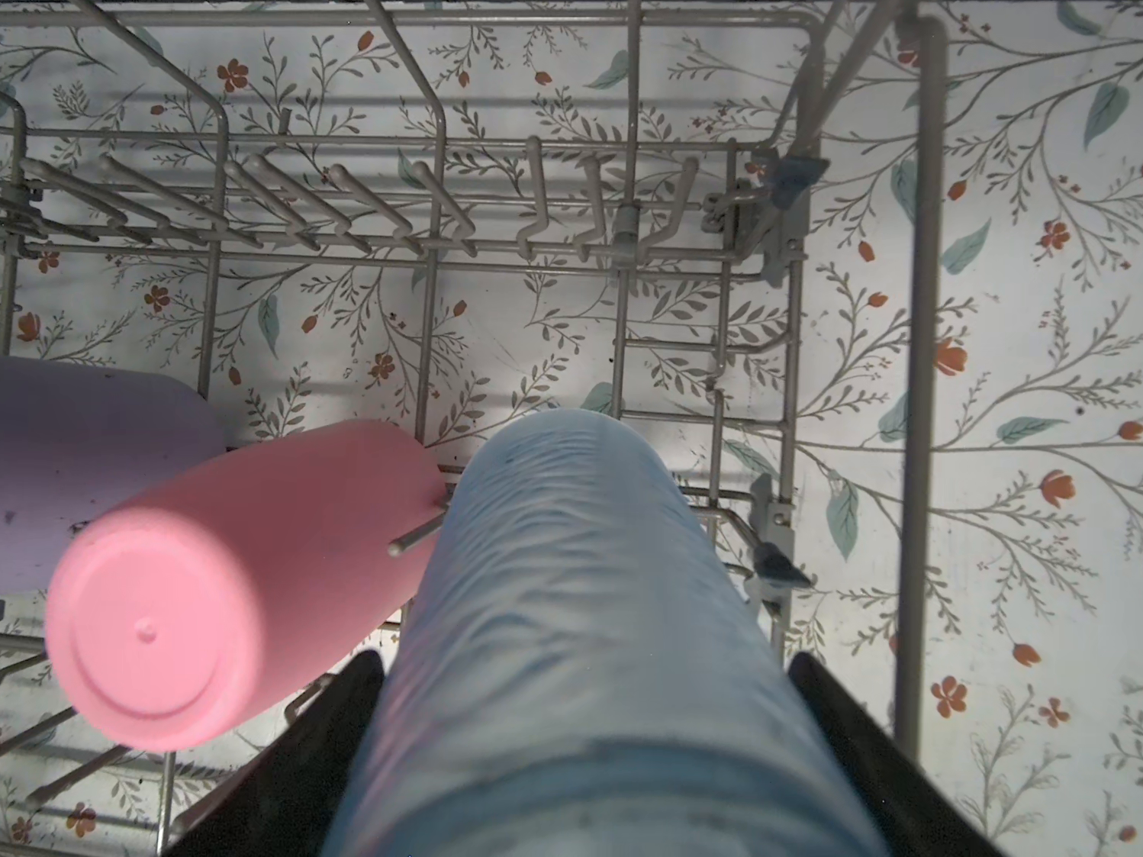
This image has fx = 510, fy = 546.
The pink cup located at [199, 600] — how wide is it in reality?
6.4 centimetres
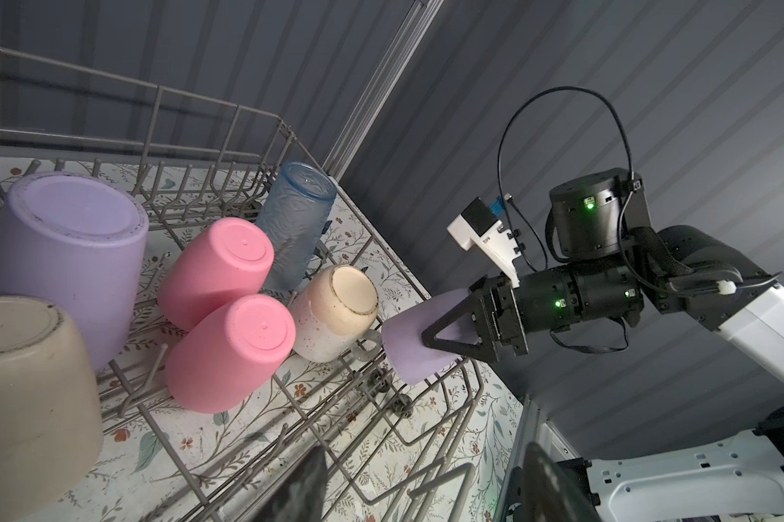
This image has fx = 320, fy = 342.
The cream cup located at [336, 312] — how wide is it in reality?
8.2 centimetres
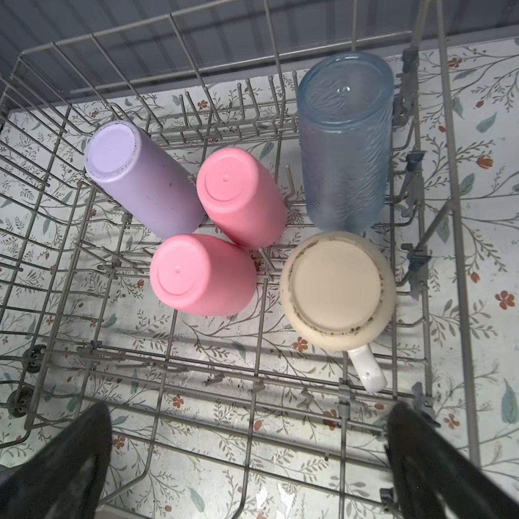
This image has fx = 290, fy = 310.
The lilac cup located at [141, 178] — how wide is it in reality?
6.7 centimetres
